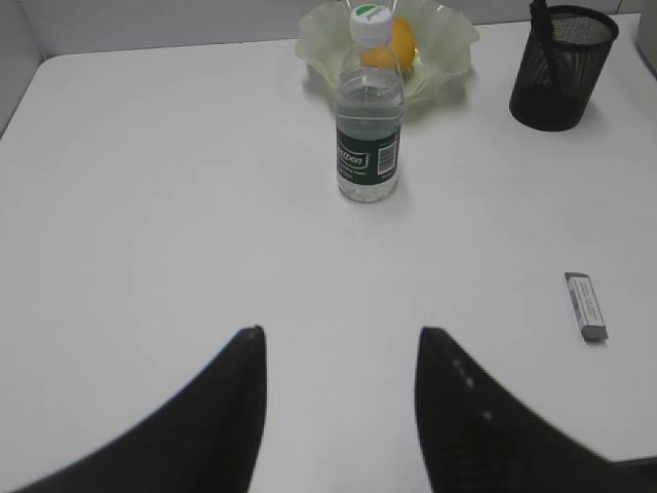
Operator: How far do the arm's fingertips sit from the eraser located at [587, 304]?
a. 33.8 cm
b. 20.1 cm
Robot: a
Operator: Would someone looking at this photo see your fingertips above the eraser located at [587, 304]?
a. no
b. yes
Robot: a
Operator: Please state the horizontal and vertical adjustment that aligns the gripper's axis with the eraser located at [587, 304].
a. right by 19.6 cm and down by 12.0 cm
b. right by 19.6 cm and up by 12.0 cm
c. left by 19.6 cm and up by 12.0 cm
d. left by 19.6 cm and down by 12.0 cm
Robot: a
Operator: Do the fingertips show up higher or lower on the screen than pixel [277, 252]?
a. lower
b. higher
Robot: a
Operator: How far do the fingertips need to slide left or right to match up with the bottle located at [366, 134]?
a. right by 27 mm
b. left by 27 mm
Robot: a
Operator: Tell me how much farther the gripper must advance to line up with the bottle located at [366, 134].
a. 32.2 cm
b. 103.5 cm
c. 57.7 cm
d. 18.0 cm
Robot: a
